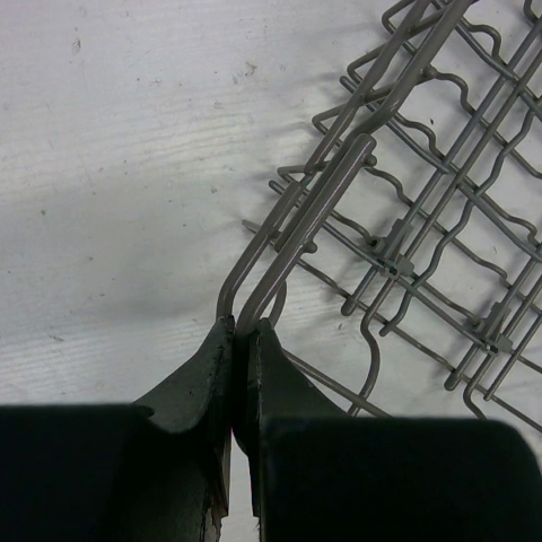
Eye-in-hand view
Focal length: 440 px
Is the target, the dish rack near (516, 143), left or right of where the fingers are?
Right

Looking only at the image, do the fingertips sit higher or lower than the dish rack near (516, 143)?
Lower

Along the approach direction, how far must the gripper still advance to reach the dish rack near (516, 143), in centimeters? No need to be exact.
13 cm

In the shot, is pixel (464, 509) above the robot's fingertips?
No

